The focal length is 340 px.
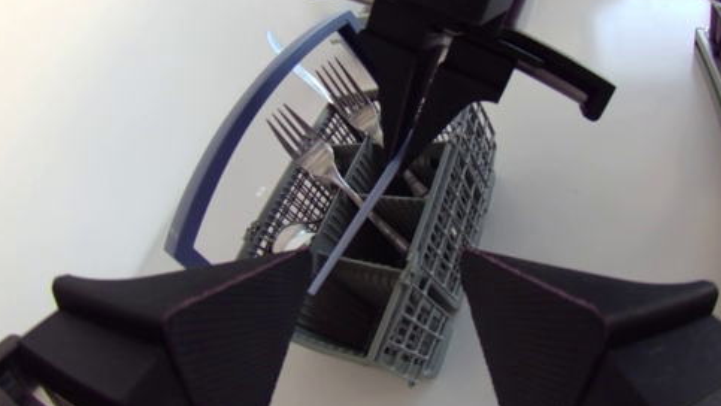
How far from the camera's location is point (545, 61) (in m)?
0.122

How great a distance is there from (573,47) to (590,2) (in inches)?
5.99

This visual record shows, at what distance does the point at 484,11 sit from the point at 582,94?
0.084 m

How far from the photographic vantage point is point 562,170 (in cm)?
28.8

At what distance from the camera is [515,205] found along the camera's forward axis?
0.297 meters

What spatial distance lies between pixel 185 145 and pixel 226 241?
30.9 cm

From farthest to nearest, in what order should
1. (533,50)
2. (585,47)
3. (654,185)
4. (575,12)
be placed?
(575,12)
(585,47)
(654,185)
(533,50)

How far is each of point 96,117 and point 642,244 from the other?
2.748ft

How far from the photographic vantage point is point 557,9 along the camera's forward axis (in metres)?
0.424

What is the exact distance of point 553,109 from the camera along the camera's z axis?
0.331 m

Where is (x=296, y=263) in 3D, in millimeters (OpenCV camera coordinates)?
(-18, 17, 95)

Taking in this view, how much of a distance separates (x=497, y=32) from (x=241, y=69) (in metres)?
0.765

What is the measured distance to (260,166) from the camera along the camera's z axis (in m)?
0.573

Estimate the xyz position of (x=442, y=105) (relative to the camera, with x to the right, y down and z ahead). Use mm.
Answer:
(37, -44, 147)

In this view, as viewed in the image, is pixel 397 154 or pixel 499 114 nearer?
pixel 397 154

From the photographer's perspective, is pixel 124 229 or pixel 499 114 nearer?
pixel 499 114

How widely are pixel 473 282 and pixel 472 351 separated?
0.611ft

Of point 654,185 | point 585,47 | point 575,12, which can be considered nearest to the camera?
point 654,185

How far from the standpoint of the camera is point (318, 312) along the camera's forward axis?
10.26 inches

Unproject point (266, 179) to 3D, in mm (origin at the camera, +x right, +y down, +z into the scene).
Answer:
(-154, -36, 537)

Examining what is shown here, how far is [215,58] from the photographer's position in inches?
27.17

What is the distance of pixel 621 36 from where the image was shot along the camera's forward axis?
12.83 inches

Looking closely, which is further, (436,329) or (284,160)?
(284,160)
